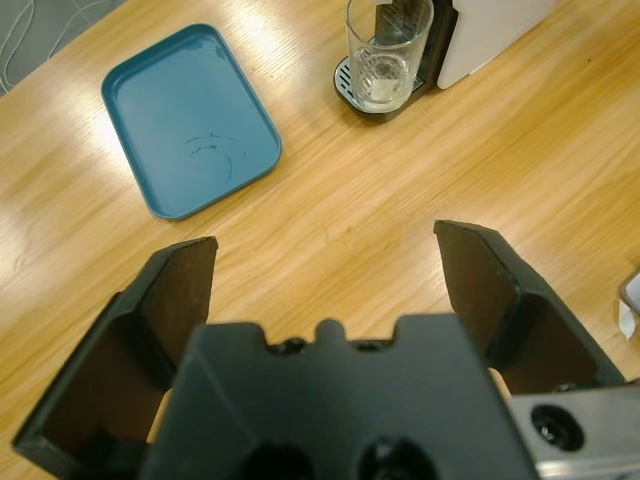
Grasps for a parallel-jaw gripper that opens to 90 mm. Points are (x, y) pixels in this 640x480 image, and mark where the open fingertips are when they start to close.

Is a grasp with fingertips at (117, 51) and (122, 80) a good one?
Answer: No

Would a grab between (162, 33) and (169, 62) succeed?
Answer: Yes

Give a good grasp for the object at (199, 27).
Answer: [[237, 91], [257, 80]]

